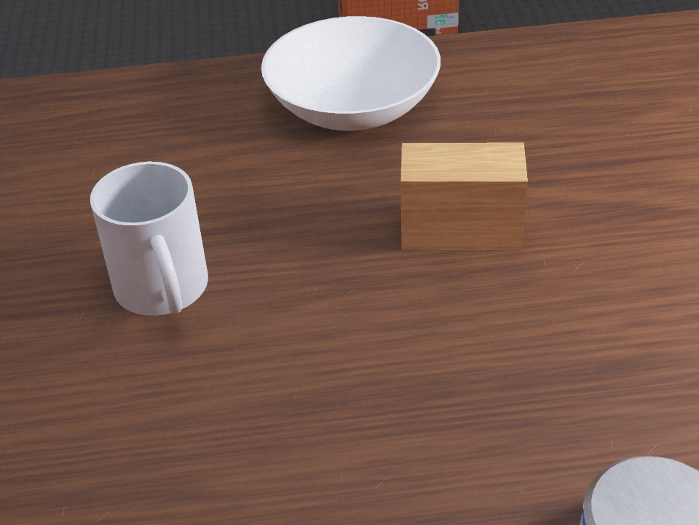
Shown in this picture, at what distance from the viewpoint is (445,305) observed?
32.19 inches

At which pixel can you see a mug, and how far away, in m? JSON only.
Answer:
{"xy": [151, 240], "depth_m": 0.774}

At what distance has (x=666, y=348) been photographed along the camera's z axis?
77.7 centimetres

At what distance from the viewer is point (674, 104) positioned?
0.99m

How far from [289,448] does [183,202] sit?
18.8cm

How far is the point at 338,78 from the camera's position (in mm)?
1040

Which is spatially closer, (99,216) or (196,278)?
(99,216)

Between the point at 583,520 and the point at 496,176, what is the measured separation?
0.28 metres

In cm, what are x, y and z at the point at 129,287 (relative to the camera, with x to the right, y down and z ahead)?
(-16.0, 1.8, 80.9)

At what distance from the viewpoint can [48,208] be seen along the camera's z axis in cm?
92.2

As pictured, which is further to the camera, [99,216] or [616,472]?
[99,216]

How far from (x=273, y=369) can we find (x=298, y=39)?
377mm

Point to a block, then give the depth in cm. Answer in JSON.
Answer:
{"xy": [463, 196], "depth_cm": 82.6}

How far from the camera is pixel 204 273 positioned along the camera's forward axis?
2.743 ft

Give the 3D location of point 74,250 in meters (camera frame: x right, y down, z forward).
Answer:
(-0.218, -0.010, 0.882)

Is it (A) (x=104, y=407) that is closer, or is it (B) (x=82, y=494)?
(B) (x=82, y=494)

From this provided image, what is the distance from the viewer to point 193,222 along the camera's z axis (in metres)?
0.80

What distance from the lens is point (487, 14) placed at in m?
2.75

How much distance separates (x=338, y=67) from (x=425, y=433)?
1.423 feet
